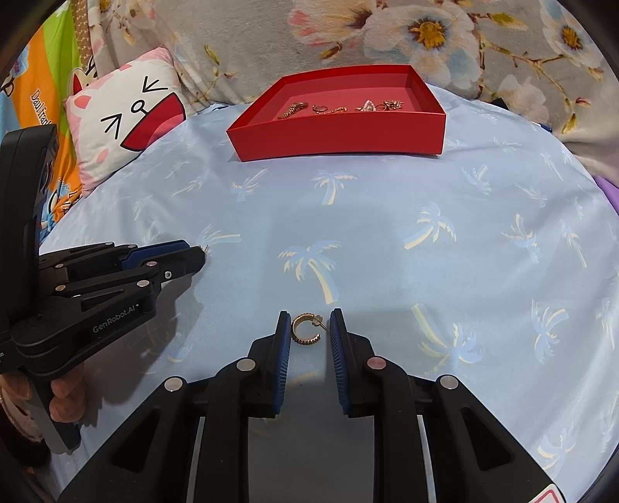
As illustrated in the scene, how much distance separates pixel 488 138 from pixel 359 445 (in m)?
0.363

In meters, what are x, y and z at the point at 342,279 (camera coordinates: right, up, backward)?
(0.019, -0.012, -0.146)

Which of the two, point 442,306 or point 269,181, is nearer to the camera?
point 442,306

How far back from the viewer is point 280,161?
0.839 feet

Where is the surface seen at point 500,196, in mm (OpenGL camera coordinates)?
(188, 63, -176)

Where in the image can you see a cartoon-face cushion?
(128, 115)

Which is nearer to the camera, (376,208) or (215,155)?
(376,208)

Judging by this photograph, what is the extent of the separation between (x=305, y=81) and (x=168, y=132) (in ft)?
1.145

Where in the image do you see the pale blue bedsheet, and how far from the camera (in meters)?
(387,231), 0.166 meters

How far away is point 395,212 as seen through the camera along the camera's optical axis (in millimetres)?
178

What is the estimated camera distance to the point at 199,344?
12.9 centimetres

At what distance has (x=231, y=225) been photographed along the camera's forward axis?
7.69 inches

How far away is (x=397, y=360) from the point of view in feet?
0.358

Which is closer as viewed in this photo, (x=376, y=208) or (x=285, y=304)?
(x=285, y=304)

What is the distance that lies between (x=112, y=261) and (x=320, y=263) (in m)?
0.151

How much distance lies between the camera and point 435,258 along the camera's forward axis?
145 mm

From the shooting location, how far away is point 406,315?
124 millimetres

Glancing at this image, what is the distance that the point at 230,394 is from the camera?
61mm

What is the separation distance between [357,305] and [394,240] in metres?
0.057
